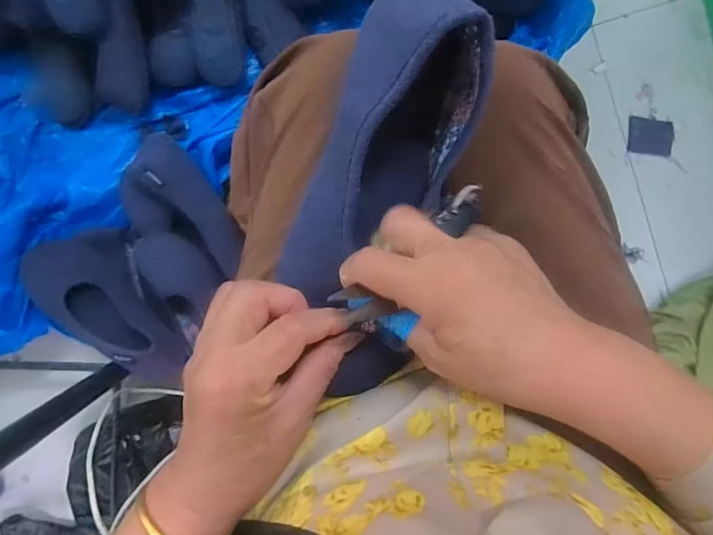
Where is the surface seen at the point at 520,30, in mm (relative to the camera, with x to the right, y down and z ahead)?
(251, -364, 702)

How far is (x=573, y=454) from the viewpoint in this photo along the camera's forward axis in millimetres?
252

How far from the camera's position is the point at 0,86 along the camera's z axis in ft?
2.433

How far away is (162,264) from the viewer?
69.7 centimetres

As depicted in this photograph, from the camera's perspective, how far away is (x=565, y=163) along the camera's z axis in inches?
12.97

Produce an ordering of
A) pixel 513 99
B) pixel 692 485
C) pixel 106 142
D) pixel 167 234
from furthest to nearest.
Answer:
1. pixel 106 142
2. pixel 167 234
3. pixel 513 99
4. pixel 692 485

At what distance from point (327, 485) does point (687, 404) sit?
0.185 meters

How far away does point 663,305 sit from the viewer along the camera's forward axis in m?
0.831

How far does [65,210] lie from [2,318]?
17.6 cm

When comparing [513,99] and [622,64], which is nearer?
[513,99]

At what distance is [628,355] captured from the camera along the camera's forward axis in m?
0.242

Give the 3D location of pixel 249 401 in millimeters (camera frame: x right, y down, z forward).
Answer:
(-53, 65, 237)

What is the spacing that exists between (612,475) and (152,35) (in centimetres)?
75.0

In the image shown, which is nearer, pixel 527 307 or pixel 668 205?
pixel 527 307

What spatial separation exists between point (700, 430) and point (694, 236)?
756mm

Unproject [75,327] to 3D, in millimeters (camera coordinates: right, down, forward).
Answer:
(-383, 80, 656)

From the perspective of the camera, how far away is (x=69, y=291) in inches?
25.90

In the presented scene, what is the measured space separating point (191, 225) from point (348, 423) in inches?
18.64

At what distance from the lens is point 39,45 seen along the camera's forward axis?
0.695 metres

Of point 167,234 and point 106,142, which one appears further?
point 106,142

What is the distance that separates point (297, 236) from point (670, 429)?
22.0 centimetres

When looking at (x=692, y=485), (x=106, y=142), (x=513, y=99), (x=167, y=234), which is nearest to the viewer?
(x=692, y=485)

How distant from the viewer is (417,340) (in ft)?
0.843
